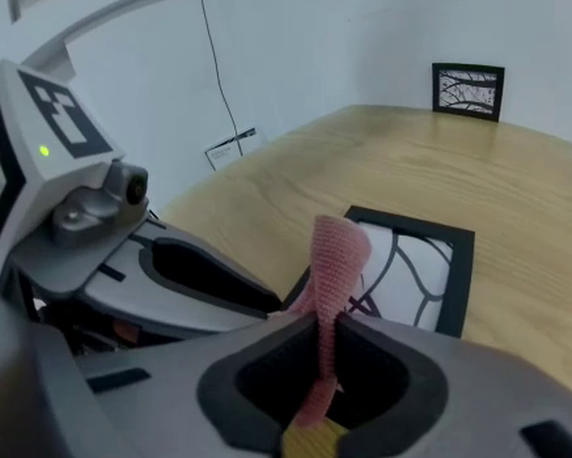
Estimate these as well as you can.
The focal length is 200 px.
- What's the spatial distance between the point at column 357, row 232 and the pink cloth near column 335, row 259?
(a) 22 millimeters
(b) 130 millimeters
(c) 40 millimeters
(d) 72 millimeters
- a
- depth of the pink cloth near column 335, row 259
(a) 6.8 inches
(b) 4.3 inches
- b
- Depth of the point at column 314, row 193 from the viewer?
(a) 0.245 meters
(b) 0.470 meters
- a
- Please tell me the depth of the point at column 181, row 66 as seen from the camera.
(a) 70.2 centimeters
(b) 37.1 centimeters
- a
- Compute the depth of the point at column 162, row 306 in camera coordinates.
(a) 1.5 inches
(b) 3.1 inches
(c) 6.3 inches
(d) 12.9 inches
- b
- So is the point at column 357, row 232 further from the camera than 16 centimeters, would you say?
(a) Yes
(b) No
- b
